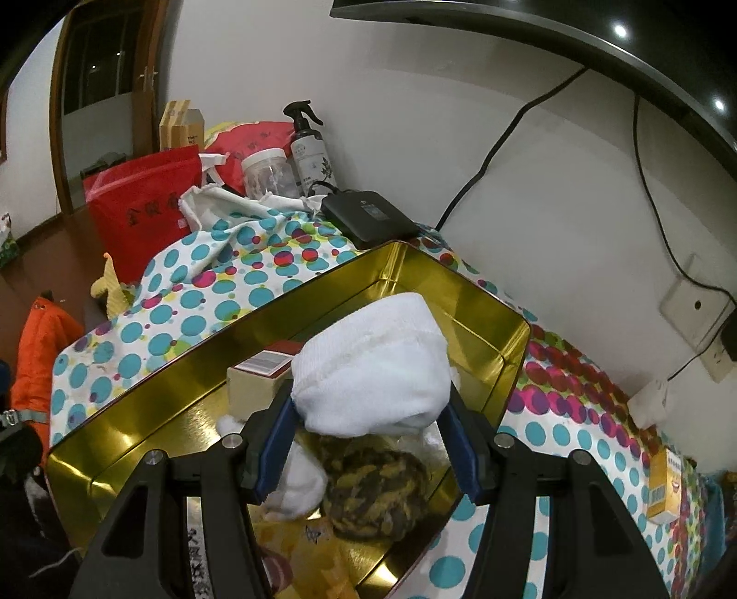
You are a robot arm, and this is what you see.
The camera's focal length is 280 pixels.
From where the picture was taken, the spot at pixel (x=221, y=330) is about 149 mm away.
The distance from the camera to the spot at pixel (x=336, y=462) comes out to 118 mm.
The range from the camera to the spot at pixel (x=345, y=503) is 105 mm.
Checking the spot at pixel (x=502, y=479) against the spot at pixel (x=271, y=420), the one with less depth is the spot at pixel (x=502, y=479).
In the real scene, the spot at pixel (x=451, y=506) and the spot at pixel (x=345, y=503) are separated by 49 mm, point to point.
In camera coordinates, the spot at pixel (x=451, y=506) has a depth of 105 mm.
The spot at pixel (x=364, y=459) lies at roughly 118 mm from the camera.
